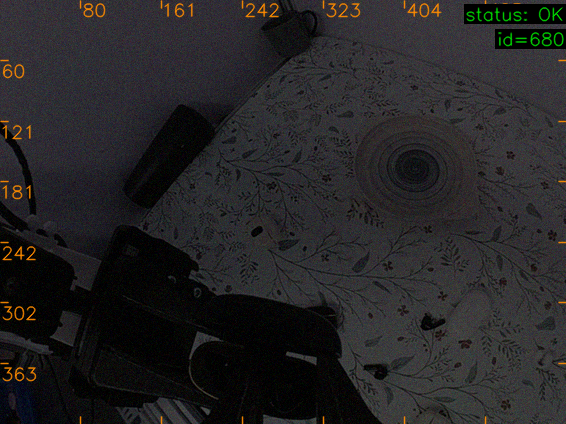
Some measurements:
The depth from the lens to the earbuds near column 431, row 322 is 318 mm.
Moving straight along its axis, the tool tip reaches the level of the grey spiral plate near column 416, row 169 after 335 mm.
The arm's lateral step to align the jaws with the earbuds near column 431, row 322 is 176 mm right.
